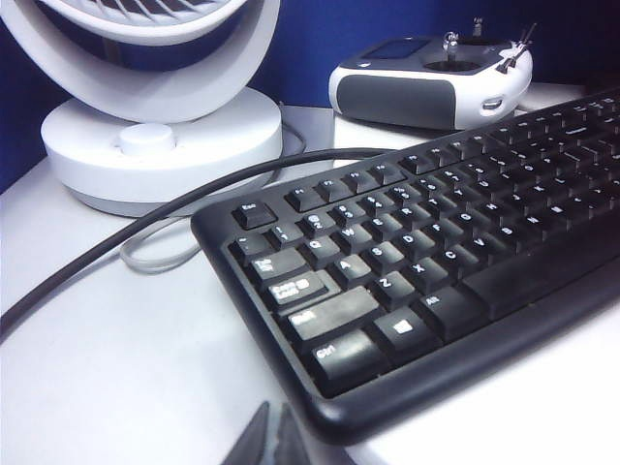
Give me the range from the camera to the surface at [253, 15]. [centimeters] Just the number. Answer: 38.6
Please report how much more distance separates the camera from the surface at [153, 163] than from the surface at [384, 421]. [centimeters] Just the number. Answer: 16.7
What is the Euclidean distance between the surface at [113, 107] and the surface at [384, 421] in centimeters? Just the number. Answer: 32.1
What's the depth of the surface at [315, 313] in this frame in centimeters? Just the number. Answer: 17.7
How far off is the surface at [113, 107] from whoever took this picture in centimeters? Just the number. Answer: 35.5
